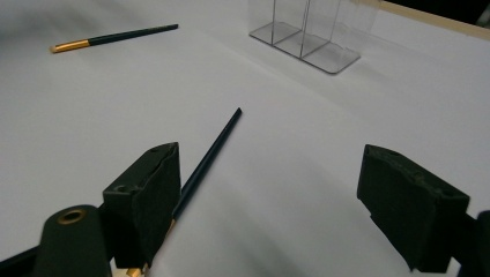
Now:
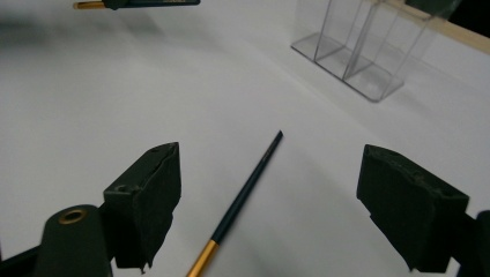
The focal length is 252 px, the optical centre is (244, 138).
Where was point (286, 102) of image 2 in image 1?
[245, 83]
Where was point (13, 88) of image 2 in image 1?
out of view
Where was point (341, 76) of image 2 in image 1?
[298, 55]
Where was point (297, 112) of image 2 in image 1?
[257, 91]
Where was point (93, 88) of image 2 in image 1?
[47, 90]
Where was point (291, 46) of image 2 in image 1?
[250, 35]
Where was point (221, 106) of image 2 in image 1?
[180, 94]
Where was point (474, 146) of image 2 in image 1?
[431, 104]
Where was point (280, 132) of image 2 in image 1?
[238, 109]
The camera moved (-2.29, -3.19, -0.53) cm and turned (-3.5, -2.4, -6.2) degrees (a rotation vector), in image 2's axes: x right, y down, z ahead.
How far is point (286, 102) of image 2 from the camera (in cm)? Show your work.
Same point in image 1: (245, 83)
Lens distortion: small
With the camera's turn undone = (245, 83) rotated by (3.5, 2.4, 6.2) degrees = (263, 68)
Disparity in y = 68 - 102 = -34 px
Pixels from centre = 68 - 138 = -70 px
Depth = (focal length * move down - pixels from centre * move ahead) / disparity = (252 * (-3.19) - (-70) * (-0.53)) / (-34) = (-803.88 - 37.1) / (-34) = -840.98 / (-34) = 24.7 cm
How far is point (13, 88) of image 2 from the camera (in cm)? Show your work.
Same point in image 1: out of view, so can't triangulate
Depth by eye ≈ 26.2 cm
